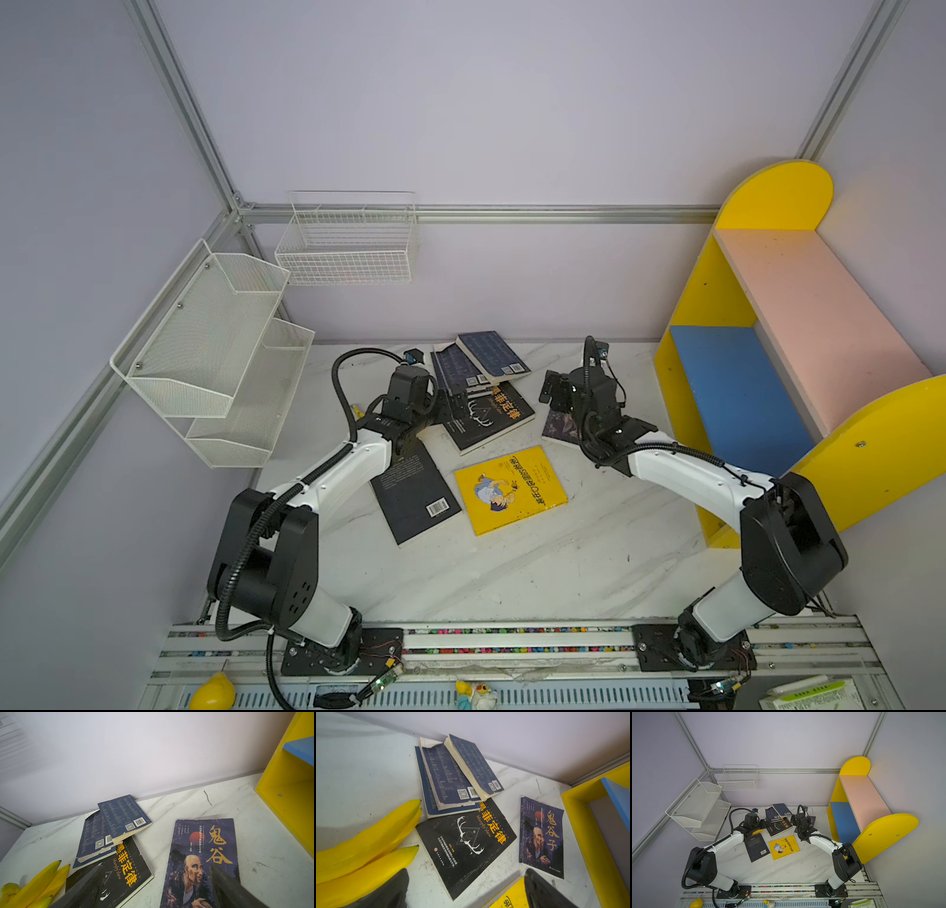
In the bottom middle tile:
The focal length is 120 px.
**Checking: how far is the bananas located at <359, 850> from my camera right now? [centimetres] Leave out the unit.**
13.6

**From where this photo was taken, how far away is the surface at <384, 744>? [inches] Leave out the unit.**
10.6

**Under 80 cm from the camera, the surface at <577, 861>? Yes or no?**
Yes

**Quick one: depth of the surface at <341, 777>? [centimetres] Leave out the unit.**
20.9

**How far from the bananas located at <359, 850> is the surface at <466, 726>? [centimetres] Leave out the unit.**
37.0

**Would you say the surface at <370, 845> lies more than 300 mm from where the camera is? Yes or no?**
No

